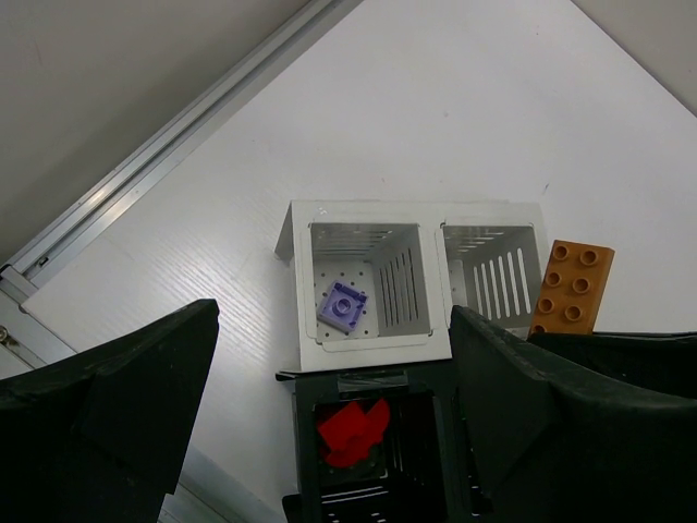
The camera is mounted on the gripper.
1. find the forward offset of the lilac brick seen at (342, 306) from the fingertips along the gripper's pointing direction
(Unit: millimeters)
Around 122 millimeters
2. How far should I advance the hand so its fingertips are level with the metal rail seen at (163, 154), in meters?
Around 0.255 meters
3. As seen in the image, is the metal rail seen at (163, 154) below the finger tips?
No
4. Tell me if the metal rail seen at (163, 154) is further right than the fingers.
No
